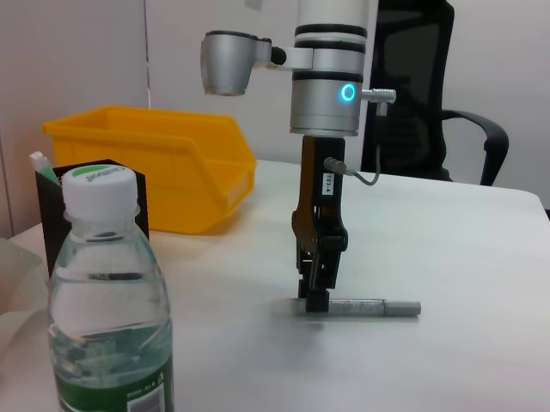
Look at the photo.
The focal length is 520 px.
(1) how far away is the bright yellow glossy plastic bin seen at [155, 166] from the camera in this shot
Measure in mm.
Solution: 580 mm.
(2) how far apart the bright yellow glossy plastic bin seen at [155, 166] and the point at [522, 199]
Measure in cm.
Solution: 52.5 cm.
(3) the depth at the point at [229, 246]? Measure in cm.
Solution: 58.5 cm.
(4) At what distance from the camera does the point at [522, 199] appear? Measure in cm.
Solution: 76.2 cm.
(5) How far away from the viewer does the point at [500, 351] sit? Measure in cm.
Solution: 41.9 cm.
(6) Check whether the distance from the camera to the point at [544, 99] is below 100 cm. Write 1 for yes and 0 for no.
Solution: 0
